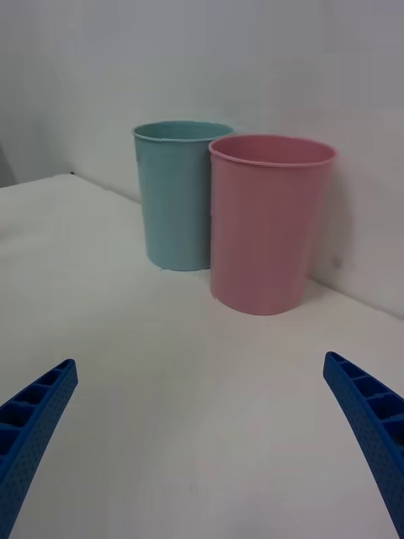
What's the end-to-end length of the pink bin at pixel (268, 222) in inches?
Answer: about 10.4 inches
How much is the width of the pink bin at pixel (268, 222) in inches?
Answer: about 5.6 inches
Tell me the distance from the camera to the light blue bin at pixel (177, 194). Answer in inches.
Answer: about 19.8 inches
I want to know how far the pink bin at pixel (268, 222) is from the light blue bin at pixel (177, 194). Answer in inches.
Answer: about 6.5 inches
